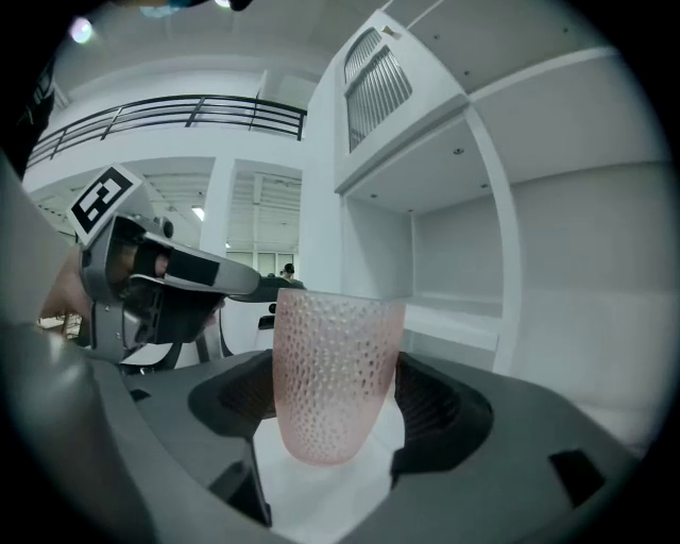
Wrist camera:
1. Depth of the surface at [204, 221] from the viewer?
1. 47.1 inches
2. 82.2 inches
1
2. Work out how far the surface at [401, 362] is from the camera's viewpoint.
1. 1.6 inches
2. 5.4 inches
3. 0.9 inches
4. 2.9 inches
4
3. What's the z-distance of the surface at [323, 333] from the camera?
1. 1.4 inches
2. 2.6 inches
2
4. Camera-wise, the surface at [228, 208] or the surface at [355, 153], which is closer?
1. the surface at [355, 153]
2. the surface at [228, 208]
1
